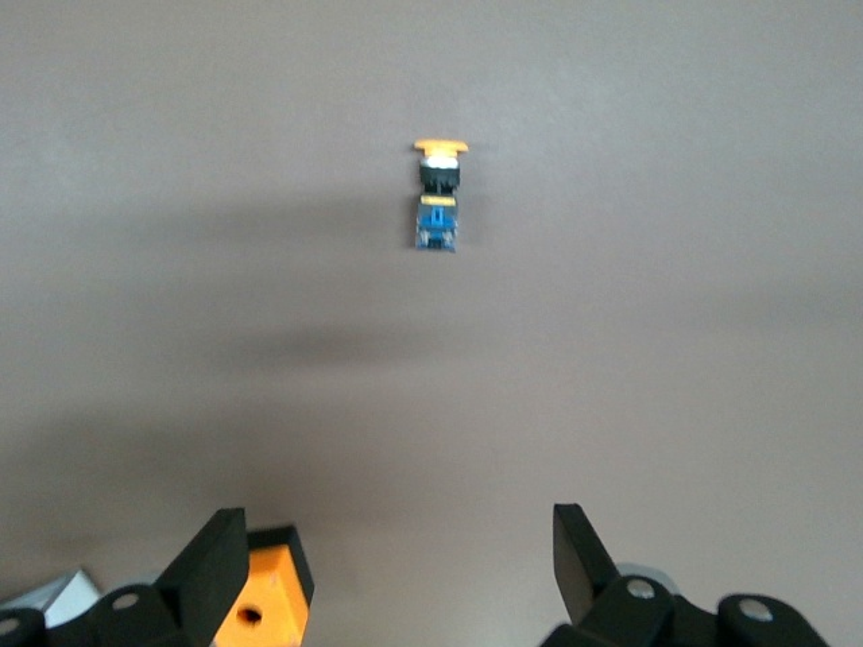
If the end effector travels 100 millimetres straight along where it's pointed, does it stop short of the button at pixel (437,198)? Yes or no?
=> yes
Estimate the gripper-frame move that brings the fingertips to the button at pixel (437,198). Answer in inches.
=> right: 0.6, up: 4.9, forward: 8.7
